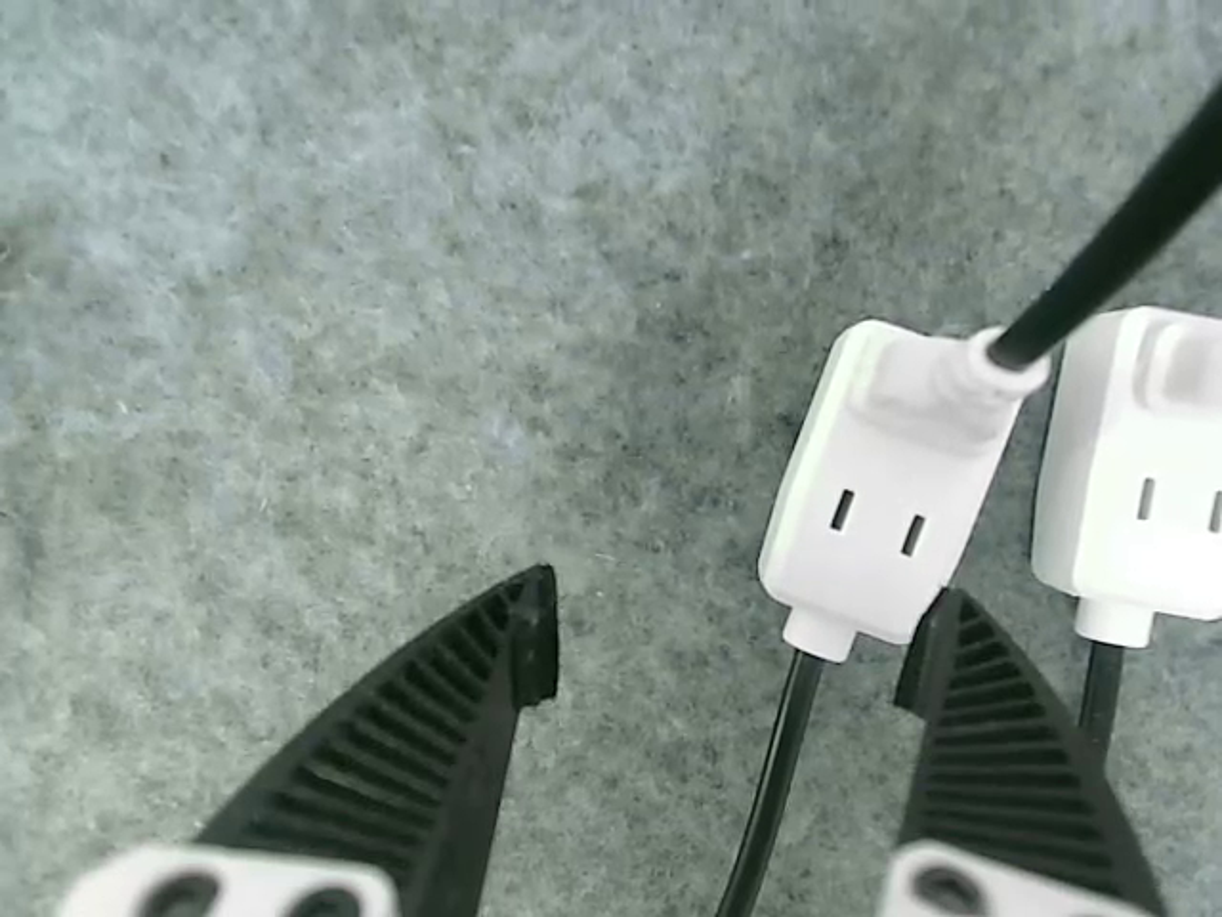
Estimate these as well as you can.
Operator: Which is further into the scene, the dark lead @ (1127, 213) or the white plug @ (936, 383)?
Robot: The white plug.
